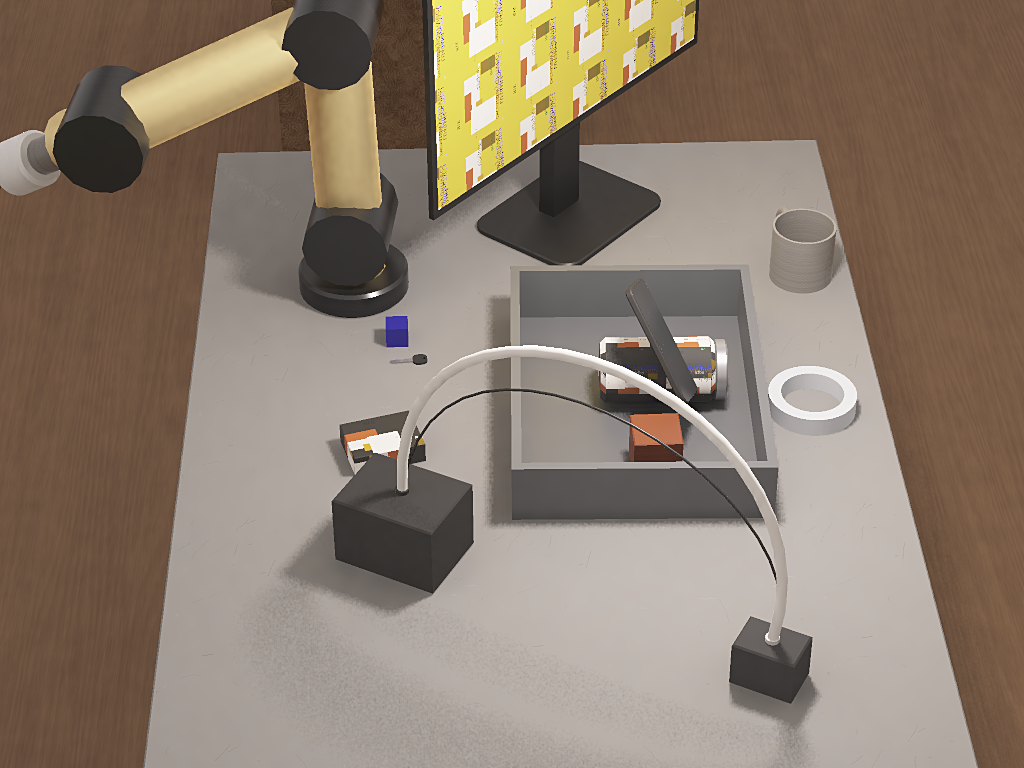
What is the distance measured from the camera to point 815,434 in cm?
280.0

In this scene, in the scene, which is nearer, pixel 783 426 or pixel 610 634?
pixel 610 634

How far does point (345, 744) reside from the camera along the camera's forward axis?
2.407 metres

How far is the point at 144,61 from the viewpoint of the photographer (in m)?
4.825

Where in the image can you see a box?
(378, 439)

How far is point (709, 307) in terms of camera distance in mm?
2981

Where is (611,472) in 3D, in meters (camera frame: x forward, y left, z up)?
(2.641, -0.112, -0.100)

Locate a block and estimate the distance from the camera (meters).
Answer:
(397, 331), 2.930 meters

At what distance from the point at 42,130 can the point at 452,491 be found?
228.6 centimetres

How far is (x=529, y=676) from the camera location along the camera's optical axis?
8.147 ft

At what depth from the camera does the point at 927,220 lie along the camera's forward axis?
14.256 feet

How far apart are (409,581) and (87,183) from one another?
2.076 feet

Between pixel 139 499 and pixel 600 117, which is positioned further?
pixel 600 117

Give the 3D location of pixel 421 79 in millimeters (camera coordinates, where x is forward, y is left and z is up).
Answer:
(4229, 163, 549)

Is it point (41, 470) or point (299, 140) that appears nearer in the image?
point (41, 470)

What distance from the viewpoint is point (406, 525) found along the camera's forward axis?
2.542 m

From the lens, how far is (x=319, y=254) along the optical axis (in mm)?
2949

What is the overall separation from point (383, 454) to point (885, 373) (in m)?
1.468

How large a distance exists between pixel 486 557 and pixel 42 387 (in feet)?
5.059
